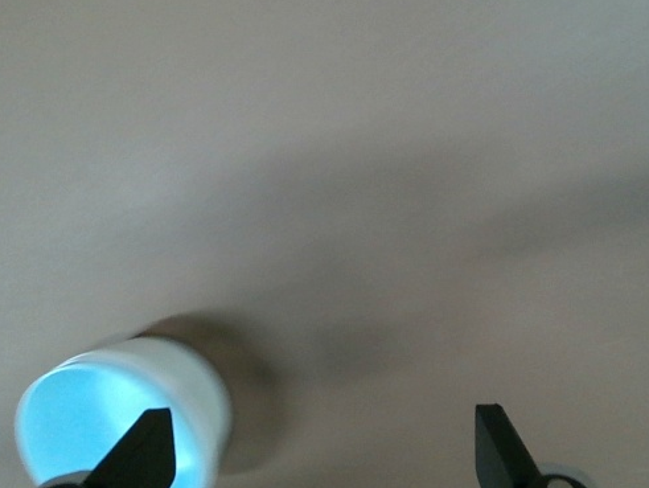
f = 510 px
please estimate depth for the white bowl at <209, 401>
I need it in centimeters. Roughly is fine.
32 cm.
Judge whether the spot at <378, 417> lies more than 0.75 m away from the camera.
No.
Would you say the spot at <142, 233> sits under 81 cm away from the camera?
Yes.
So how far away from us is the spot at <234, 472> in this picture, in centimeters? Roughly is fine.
37 cm.
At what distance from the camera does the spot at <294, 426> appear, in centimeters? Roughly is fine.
34 cm.
